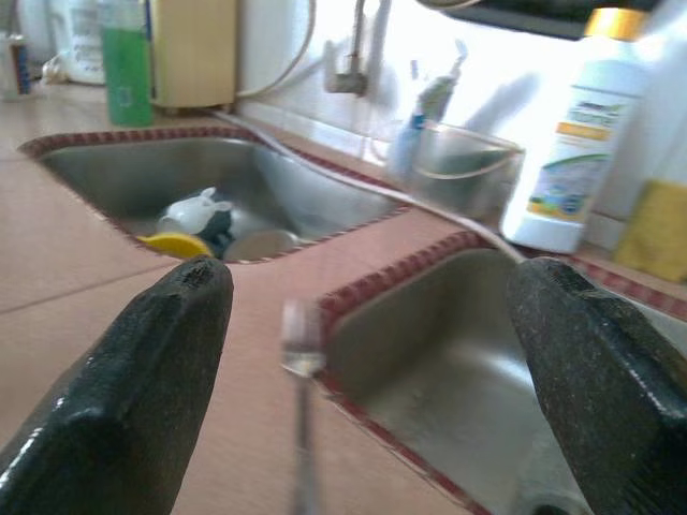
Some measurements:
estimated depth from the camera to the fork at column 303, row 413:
21.4 centimeters
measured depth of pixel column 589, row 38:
38.5 centimeters
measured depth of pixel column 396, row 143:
55.2 centimeters
